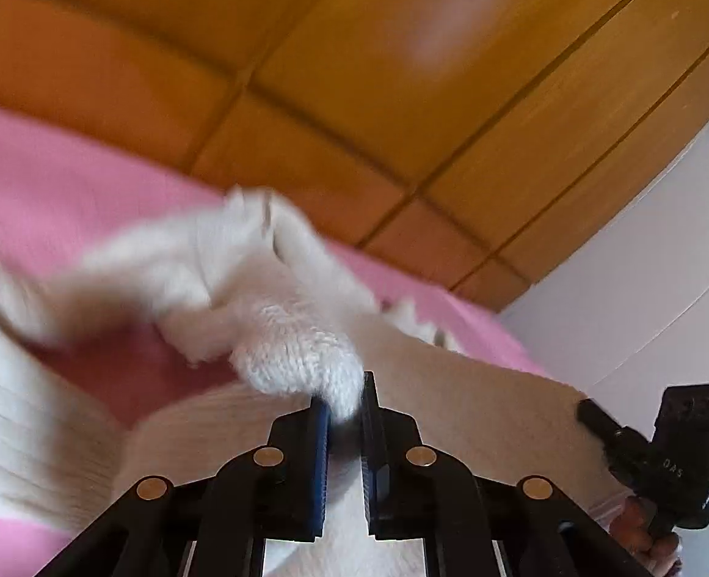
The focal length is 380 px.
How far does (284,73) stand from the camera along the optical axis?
0.38 metres

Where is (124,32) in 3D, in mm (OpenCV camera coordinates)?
(-234, -263, 263)

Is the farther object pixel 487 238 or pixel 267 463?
pixel 487 238

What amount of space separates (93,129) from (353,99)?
1.070 ft

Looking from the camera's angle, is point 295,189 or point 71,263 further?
point 295,189

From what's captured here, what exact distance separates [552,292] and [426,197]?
718 mm

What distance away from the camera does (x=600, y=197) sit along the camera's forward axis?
2.742 ft

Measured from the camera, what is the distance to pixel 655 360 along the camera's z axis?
88.6cm

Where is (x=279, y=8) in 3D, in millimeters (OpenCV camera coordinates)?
(-78, -298, 311)

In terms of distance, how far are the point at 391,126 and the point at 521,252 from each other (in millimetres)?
574

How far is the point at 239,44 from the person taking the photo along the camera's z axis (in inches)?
13.01

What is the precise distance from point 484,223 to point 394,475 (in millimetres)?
738

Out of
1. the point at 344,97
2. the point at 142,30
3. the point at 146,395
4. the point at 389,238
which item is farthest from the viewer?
the point at 389,238

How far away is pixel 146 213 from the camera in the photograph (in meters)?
0.34

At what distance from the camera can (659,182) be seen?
34.34 inches

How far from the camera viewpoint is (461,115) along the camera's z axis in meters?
0.51

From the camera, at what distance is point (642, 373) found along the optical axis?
909 millimetres

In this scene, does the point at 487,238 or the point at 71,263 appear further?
the point at 487,238

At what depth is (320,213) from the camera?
576 millimetres

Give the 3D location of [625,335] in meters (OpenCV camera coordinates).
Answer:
(0.856, 0.148, 0.950)

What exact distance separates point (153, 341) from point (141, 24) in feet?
1.04

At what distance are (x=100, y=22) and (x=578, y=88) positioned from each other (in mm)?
720

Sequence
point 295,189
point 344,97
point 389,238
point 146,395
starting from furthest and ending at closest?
point 389,238 > point 295,189 > point 344,97 > point 146,395
